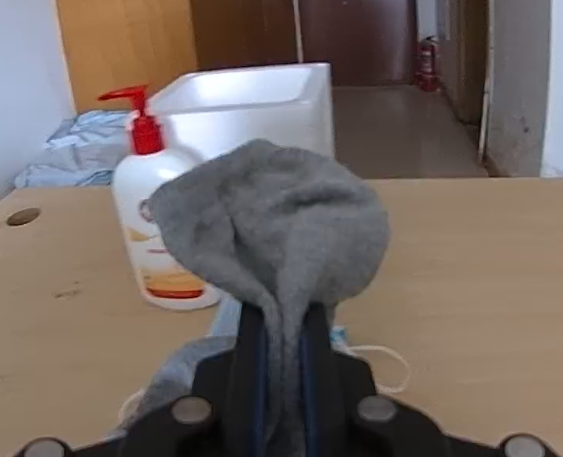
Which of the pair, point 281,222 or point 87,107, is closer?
point 281,222

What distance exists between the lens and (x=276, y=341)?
109mm

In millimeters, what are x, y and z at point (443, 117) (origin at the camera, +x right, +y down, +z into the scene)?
(1122, -756, 3153)

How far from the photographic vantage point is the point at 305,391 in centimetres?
9.0

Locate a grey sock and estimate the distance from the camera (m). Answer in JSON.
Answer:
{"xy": [281, 223], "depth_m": 0.131}

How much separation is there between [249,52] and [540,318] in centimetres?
231.1

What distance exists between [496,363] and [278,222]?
274 millimetres

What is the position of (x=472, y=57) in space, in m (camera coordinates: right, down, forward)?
(1.223, -1.072, 2.773)

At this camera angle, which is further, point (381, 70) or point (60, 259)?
point (381, 70)

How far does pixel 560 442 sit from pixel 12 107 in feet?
5.82

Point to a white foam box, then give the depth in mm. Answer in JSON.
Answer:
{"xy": [257, 113], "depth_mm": 389}

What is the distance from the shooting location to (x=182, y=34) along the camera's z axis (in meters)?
1.65

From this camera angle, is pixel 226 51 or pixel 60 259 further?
pixel 226 51

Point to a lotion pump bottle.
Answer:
(155, 239)

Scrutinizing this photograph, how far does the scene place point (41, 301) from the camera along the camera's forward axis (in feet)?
1.48

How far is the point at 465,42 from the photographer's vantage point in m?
2.73

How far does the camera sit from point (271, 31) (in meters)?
2.91

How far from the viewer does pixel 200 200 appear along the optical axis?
0.445 feet

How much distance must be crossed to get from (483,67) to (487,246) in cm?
275.4

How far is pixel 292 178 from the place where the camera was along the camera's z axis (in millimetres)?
144
